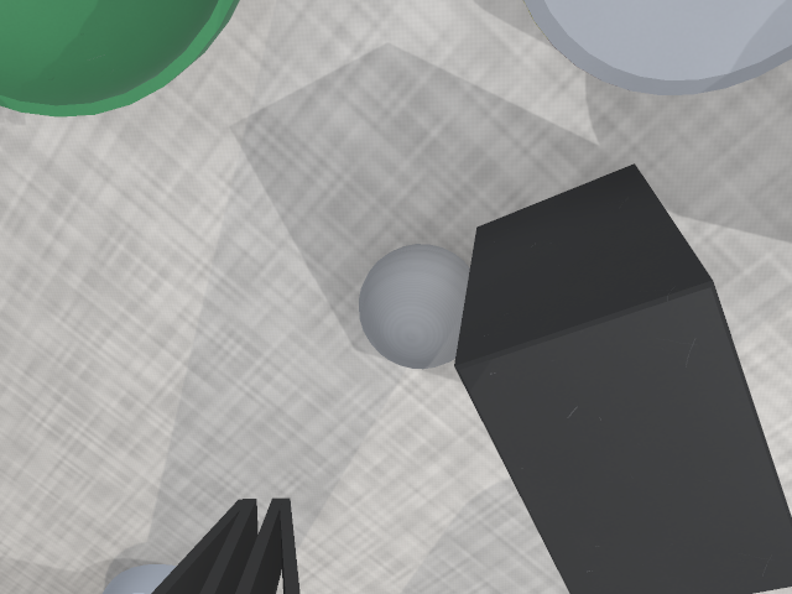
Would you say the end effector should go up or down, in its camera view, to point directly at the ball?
Up
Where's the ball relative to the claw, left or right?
Right
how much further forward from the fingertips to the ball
Roughly 3.3 inches
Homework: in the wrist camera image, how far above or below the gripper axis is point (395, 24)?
4.1 inches up
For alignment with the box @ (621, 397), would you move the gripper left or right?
Right
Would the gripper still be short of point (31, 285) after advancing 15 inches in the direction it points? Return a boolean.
False
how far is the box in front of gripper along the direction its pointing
Roughly 0.9 inches
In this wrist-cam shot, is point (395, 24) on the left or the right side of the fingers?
Right
